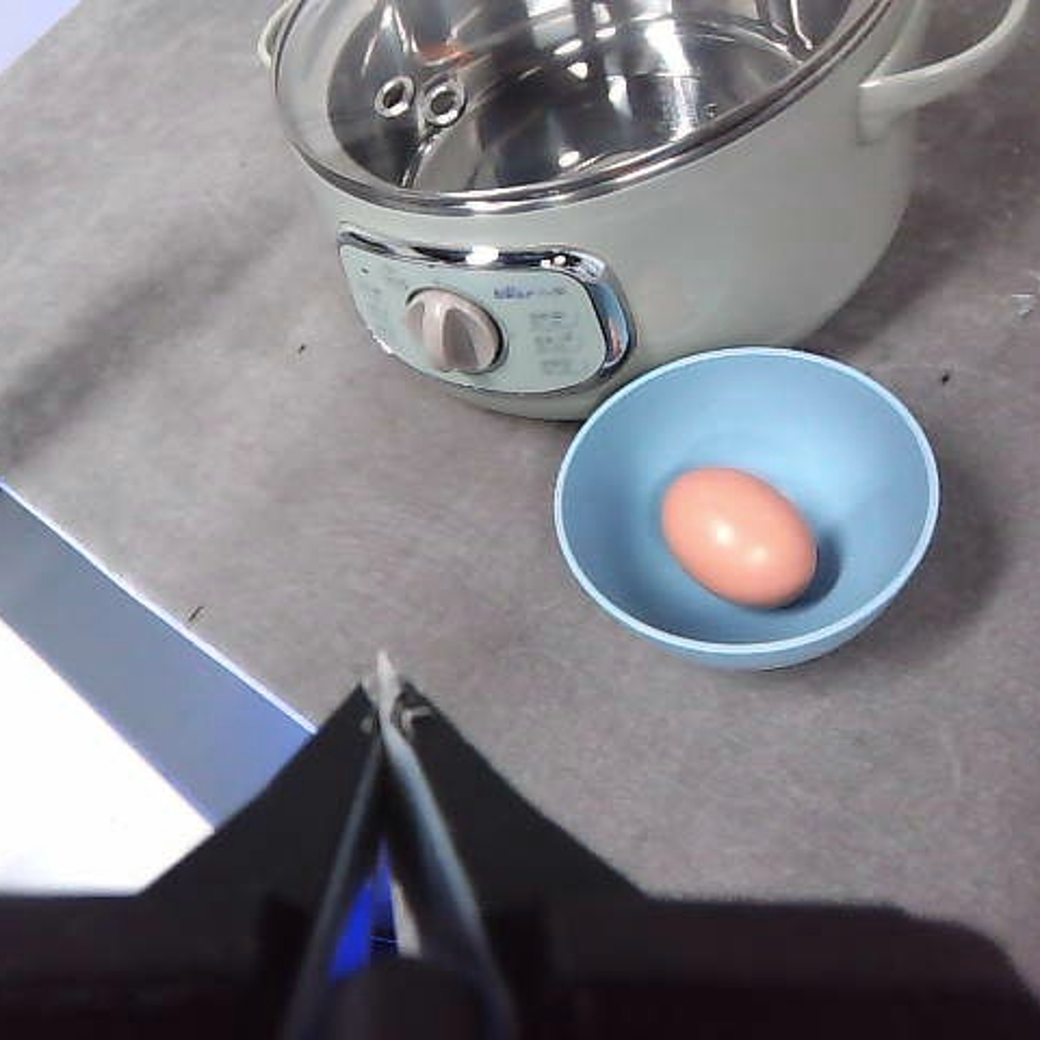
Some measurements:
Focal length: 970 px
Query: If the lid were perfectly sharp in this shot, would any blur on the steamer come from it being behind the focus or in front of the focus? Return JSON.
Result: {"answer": "in front of the focus"}
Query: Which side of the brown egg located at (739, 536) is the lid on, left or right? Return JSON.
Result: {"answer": "left"}
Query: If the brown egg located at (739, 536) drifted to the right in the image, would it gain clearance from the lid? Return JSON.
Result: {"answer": "yes"}
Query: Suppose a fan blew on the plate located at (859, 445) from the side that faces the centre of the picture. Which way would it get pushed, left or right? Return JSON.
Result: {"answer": "right"}
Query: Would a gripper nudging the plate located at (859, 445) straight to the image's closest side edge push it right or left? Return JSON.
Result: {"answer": "right"}
